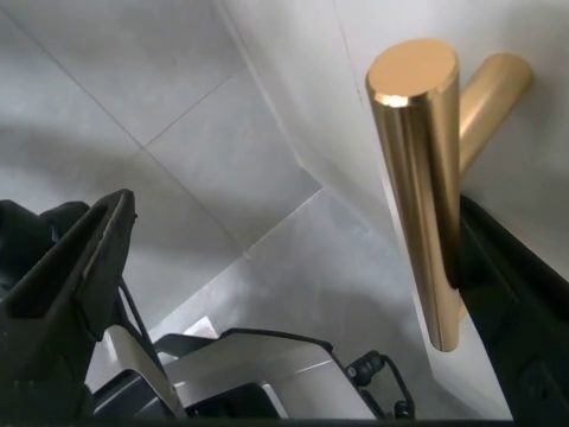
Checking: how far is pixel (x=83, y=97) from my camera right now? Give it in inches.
Approximately 21.6 in.
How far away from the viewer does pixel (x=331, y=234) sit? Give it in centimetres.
Approximately 95.9 cm.
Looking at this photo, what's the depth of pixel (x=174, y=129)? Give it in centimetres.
Approximately 64.7 cm.
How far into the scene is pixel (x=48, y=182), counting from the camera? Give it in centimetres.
Approximately 59.3 cm.
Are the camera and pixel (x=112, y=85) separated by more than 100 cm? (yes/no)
No.
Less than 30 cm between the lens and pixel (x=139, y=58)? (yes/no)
No.
